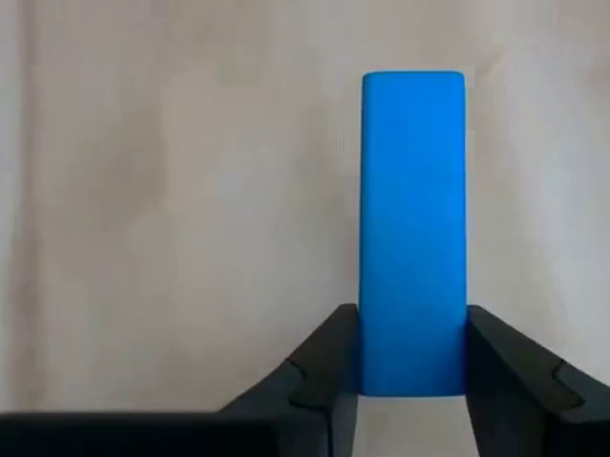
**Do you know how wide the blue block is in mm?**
23

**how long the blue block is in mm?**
73

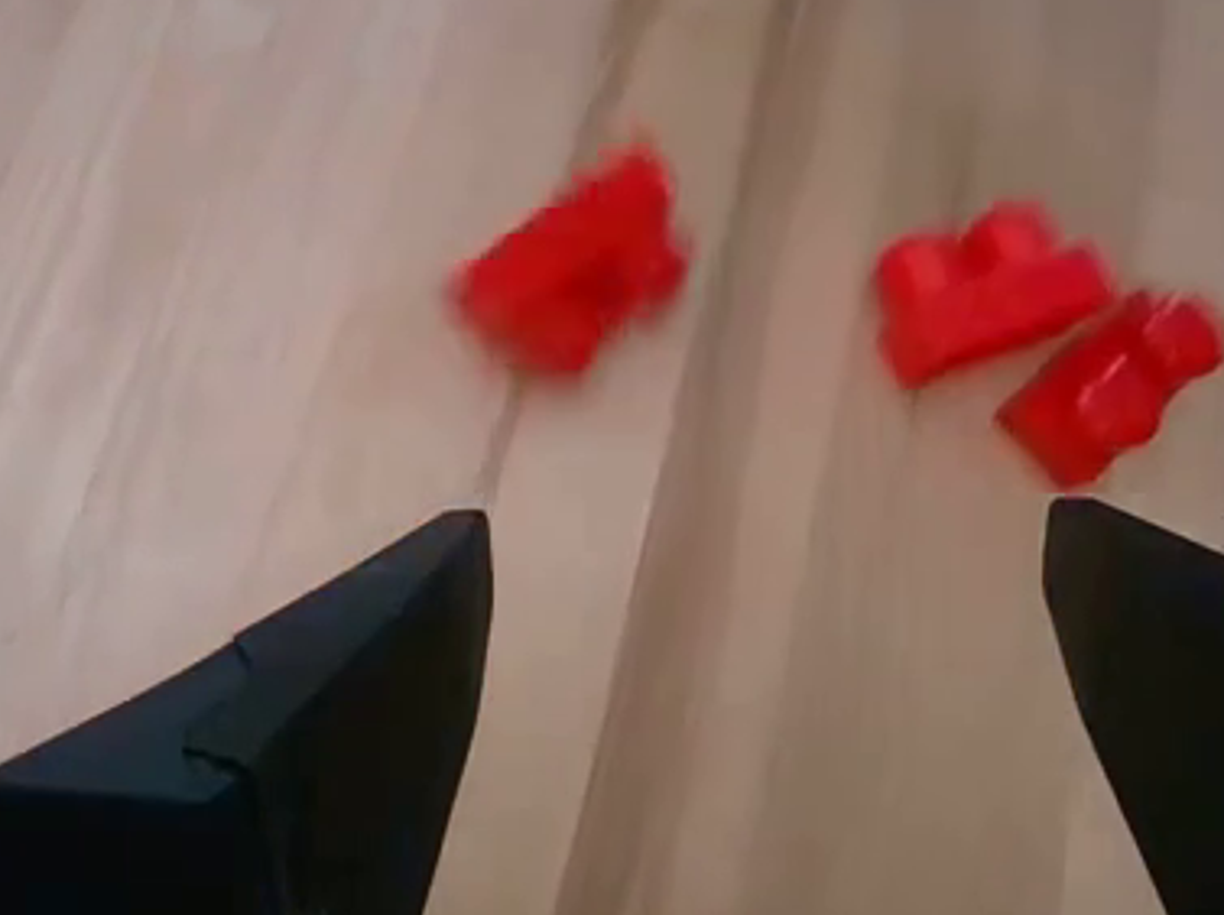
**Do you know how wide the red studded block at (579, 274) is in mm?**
38

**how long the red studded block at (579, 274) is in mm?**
62

